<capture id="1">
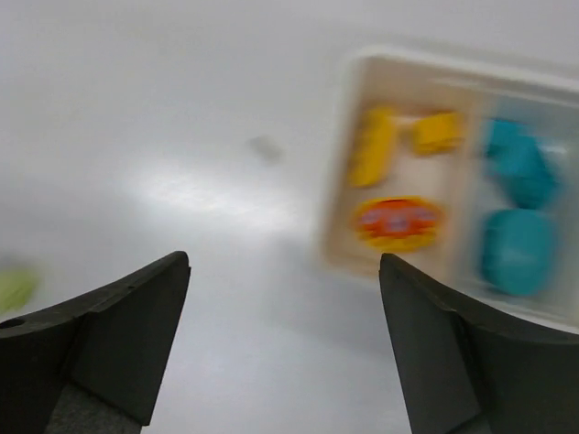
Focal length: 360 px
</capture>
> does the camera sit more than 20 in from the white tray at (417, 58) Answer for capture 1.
No
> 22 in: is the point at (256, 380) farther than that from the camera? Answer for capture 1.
No
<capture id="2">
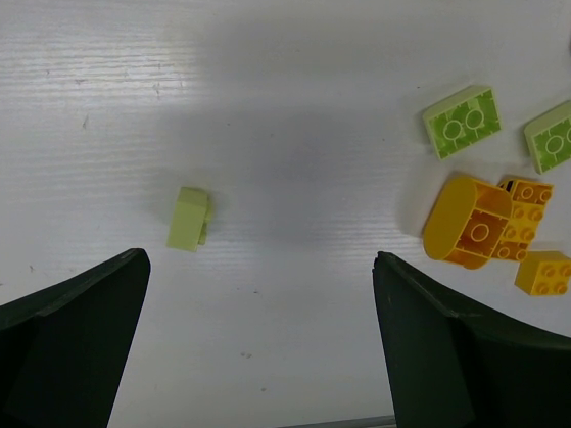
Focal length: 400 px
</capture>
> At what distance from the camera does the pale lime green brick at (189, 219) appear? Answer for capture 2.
About 10 in
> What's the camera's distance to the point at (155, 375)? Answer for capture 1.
About 5 in
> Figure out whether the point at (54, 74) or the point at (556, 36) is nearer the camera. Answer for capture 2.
The point at (54, 74)
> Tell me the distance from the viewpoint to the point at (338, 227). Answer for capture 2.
About 12 in
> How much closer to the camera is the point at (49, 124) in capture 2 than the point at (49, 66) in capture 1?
4 in
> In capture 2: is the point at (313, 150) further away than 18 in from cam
No
